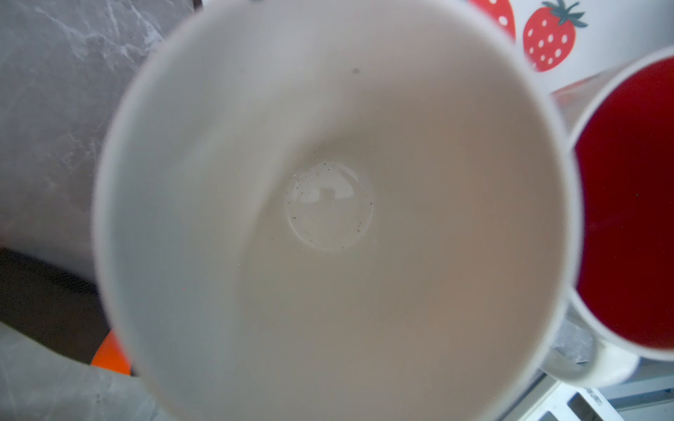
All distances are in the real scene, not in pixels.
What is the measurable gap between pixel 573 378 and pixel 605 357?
1.7 centimetres

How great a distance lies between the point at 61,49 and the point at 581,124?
0.811 ft

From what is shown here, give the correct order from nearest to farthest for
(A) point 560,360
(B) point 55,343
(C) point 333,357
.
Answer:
(C) point 333,357, (A) point 560,360, (B) point 55,343

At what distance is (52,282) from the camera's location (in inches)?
5.24

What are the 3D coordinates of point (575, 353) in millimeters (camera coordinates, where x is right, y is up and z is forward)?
(169, -94, 161)

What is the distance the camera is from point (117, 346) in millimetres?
130

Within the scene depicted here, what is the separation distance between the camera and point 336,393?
64 mm

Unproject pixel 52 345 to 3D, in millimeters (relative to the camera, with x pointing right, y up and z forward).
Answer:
(-155, -73, 132)

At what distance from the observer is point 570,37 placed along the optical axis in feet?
0.47

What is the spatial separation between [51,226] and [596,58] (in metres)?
0.35

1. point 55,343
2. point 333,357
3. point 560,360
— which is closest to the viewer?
point 333,357

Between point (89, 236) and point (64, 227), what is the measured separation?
0.02m

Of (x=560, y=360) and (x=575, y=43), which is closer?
(x=560, y=360)

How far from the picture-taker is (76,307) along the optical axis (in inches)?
5.17

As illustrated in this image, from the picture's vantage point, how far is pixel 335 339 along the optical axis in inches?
3.30

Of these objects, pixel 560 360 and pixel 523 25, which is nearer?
pixel 560 360

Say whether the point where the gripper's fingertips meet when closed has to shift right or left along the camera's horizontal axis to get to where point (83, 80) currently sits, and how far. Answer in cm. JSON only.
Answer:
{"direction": "left", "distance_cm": 14.6}

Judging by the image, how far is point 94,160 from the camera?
0.14 m

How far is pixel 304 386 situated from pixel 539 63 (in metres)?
0.20

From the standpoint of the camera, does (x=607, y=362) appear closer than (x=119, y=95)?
Yes

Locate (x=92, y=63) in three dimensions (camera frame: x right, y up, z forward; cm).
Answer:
(-14.1, 8.0, 14.1)

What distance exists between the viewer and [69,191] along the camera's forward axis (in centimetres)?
14.5

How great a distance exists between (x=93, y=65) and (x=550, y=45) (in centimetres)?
27.6

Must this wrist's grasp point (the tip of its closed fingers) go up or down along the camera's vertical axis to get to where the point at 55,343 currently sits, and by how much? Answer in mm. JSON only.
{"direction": "down", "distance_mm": 21}

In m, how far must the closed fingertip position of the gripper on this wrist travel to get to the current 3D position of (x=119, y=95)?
0.18

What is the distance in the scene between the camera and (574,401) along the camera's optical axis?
0.486 ft

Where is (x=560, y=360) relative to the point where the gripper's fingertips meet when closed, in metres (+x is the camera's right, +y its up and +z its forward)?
(0.104, -0.013, 0.011)
